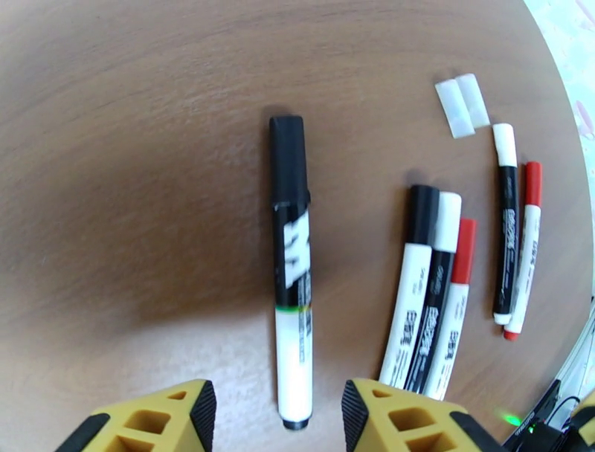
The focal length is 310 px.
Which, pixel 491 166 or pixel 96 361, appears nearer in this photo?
pixel 96 361

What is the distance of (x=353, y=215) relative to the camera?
5.84 inches

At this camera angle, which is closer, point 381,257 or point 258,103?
point 258,103

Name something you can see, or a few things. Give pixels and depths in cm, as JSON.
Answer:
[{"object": "brown table", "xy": [134, 149], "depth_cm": 11.9}, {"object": "lone marker", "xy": [294, 327], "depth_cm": 12.7}, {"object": "red cap", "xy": [464, 249], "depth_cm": 15.6}]

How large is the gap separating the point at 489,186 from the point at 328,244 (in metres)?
0.13

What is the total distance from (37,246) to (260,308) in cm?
10.9

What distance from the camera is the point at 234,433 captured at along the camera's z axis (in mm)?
137

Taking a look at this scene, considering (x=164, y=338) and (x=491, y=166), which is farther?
(x=491, y=166)

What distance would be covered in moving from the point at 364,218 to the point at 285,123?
0.197ft

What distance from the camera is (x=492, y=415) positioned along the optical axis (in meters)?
0.20

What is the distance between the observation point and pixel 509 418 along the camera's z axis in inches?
8.63

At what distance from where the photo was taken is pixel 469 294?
0.18m

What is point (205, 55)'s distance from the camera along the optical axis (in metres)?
0.12

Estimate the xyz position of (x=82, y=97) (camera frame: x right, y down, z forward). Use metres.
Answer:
(-0.092, -0.064, 0.110)

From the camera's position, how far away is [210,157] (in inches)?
5.07

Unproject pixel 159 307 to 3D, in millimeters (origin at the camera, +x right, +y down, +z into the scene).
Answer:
(-53, 31, 126)

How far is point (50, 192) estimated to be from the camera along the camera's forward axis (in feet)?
0.36

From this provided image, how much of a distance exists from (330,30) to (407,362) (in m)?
0.18
